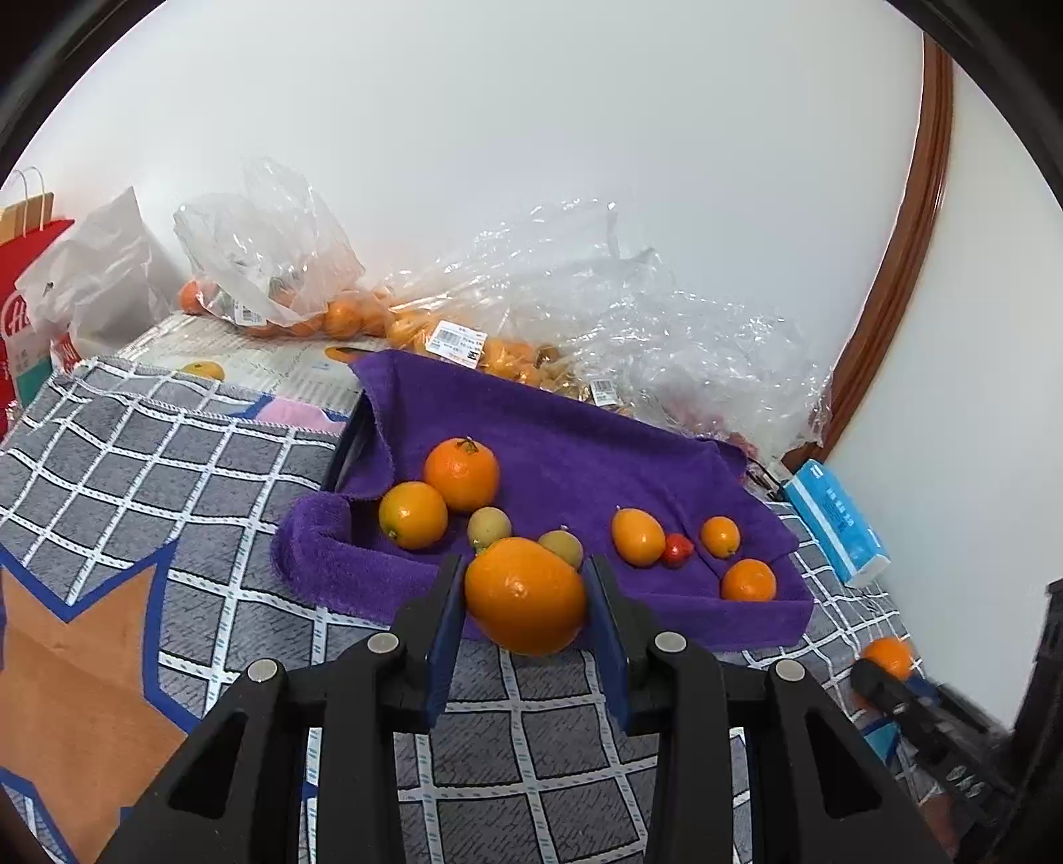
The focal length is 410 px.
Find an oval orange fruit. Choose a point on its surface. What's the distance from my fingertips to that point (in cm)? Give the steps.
Where the fingertips would meet: at (524, 570), depth ≈ 13.1 cm
Oval orange fruit: at (411, 514), depth ≈ 18.5 cm
Forward = object depth − fingertip depth = 18.5 − 13.1 = 5.4 cm
Right of the fingertips ≈ -5.3 cm
Down from the fingertips ≈ -1.1 cm
Distance = √(forward² + right² + down²) = √(5.4² + (-5.3)² + (-1.1)²) = 7.6 cm
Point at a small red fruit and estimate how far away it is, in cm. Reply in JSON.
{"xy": [677, 547], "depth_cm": 25.5}
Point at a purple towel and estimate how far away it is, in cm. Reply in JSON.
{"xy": [573, 463], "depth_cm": 32.7}
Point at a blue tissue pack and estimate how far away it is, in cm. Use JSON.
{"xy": [858, 556], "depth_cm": 32.2}
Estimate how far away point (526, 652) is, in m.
0.108
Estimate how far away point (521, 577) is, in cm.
10.3
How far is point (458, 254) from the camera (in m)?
0.372
